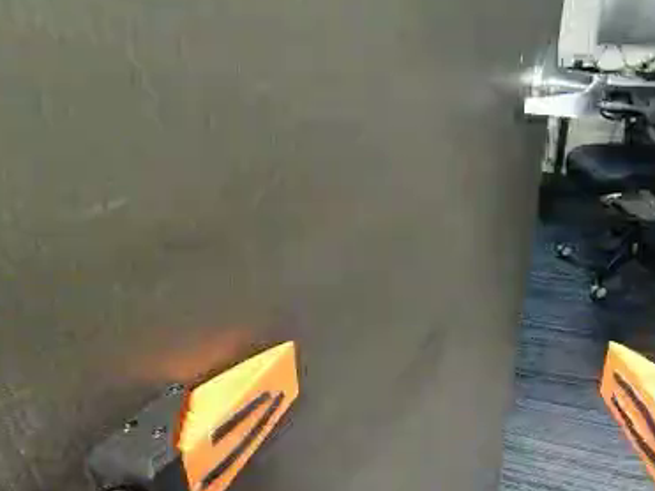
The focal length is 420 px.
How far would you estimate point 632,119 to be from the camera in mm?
1665

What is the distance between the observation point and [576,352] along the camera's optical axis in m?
1.32

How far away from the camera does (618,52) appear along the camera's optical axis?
2198 millimetres

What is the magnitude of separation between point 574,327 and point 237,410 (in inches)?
63.77

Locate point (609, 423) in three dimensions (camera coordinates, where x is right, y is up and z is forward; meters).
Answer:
(0.819, -0.527, 1.064)

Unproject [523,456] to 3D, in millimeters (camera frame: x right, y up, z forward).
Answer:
(525, -581, 1042)

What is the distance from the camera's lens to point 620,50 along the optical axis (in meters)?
2.19

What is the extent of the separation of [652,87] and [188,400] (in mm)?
2481

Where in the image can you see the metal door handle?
(565,94)

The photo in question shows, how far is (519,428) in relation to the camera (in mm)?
1117

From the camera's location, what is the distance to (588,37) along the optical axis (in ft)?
7.41

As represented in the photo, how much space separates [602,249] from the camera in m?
1.88

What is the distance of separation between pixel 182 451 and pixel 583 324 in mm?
1678

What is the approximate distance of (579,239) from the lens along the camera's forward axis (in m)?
1.99
